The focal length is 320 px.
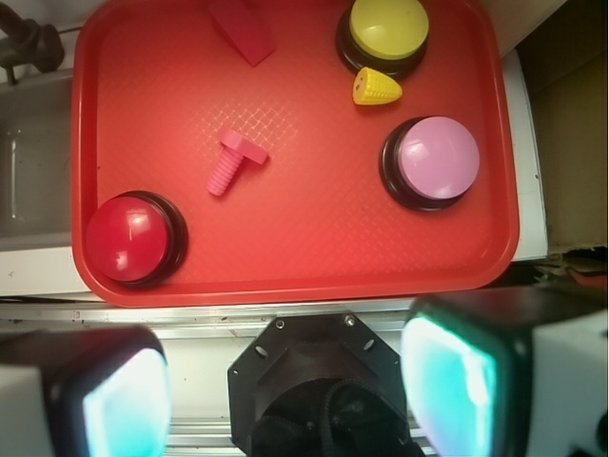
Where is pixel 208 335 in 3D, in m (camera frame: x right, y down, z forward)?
(-0.073, 0.093, 0.282)

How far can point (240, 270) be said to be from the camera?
288mm

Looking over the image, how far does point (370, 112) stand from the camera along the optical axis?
0.30 metres

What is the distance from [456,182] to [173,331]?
282mm

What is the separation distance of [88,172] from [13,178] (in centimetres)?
9.3

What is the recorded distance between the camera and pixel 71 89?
30.0cm

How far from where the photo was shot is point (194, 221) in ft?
0.95

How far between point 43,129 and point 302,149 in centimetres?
26.2

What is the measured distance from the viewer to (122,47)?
0.30 m

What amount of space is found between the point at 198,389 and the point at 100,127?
265 mm

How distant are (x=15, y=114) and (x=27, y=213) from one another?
0.353 ft

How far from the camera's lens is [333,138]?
0.966 feet

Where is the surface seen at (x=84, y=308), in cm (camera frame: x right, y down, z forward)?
(-19.4, 7.2, 28.6)

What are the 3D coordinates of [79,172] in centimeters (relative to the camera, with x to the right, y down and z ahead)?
(-19.2, -5.5, 27.8)

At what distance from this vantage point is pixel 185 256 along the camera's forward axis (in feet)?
0.94

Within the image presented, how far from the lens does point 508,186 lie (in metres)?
0.29

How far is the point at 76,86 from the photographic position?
0.930 ft

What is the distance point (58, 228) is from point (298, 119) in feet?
0.83
